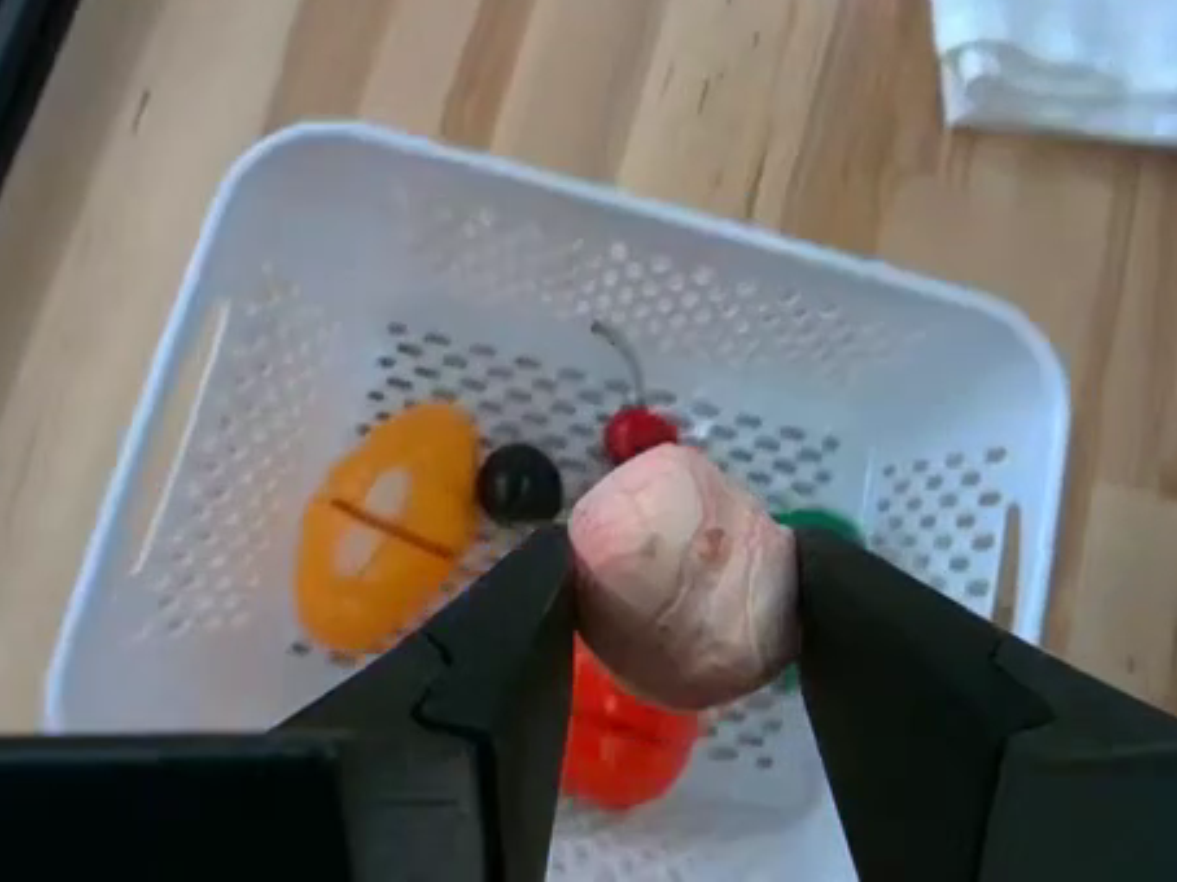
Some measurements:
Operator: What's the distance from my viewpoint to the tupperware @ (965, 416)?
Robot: Roughly 214 mm.
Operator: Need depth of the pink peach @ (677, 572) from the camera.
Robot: Maybe 94 mm.
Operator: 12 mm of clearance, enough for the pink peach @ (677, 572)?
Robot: no
